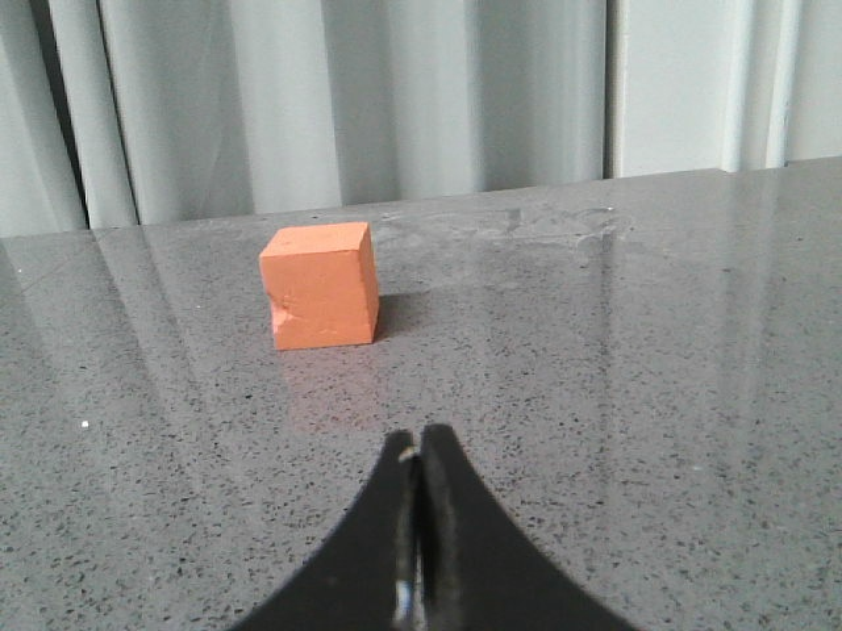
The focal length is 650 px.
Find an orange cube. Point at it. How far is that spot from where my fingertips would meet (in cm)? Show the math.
Where the fingertips would meet: pixel (433, 478), depth ≈ 11.7 cm
Orange cube: pixel (317, 268), depth ≈ 37.5 cm
Forward = object depth − fingertip depth = 37.5 − 11.7 = 25.8 cm
Right of the fingertips ≈ -6.0 cm
Down from the fingertips ≈ -5.0 cm
Distance = √(forward² + right² + down²) = √(25.8² + (-6.0)² + (-5.0)²) = 27.0 cm
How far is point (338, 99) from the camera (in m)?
0.691
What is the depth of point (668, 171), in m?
0.714
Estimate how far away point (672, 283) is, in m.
0.438
